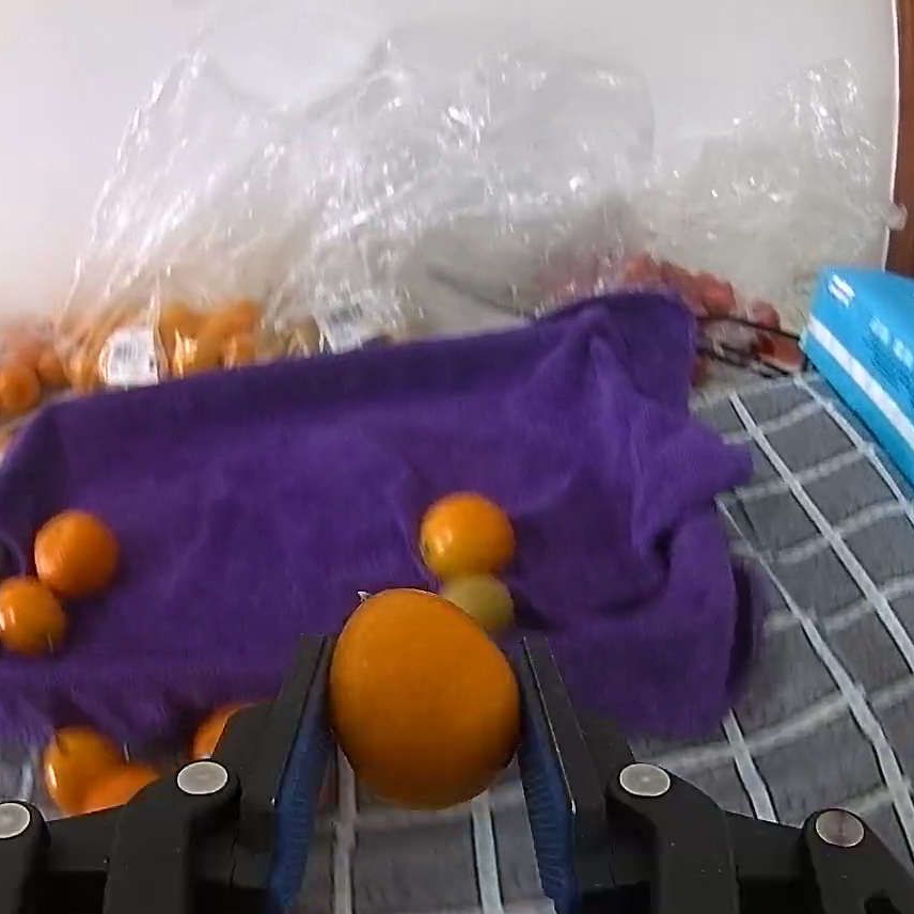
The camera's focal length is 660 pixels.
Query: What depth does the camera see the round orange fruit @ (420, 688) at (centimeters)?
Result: 10.2 centimeters
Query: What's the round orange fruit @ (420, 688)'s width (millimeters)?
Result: 31 millimeters
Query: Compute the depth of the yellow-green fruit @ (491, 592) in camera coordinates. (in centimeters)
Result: 21.6 centimeters
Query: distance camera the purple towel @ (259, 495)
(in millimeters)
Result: 311 millimeters
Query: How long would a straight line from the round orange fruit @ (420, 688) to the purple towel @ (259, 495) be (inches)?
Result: 8.9 inches
